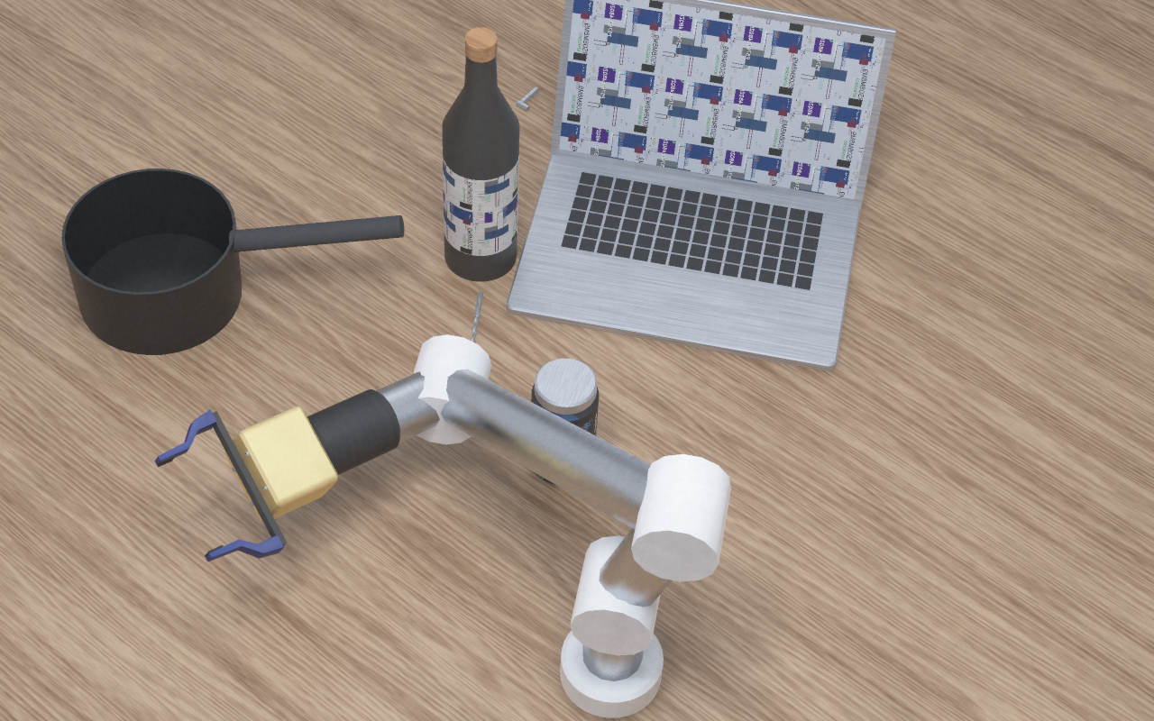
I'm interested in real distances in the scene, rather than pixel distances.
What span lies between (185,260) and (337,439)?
413mm

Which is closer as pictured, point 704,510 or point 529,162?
point 704,510

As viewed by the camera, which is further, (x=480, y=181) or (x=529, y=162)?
(x=529, y=162)

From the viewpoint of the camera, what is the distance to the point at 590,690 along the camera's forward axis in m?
1.767

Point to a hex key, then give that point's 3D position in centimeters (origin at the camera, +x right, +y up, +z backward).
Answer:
(526, 98), at (-5.6, 29.3, -227.5)

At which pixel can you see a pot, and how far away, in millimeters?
(169, 250), 2113 millimeters

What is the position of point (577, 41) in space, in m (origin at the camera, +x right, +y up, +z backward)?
(0.000, 0.335, -2.130)

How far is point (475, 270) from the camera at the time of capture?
209.5 cm

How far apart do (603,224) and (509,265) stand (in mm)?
114

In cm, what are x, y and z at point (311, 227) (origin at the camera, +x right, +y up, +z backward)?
(-26.1, 13.1, -199.9)

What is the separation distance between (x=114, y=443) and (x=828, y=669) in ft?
2.334

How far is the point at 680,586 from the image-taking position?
1.880 m

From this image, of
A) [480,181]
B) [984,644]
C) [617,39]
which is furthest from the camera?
[617,39]

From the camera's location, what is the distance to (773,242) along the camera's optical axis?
2.142 meters

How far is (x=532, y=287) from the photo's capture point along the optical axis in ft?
6.855

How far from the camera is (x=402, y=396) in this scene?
6.002ft

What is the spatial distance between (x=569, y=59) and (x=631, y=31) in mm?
76

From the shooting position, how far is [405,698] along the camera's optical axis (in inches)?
70.68

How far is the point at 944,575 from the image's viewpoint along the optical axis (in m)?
1.899
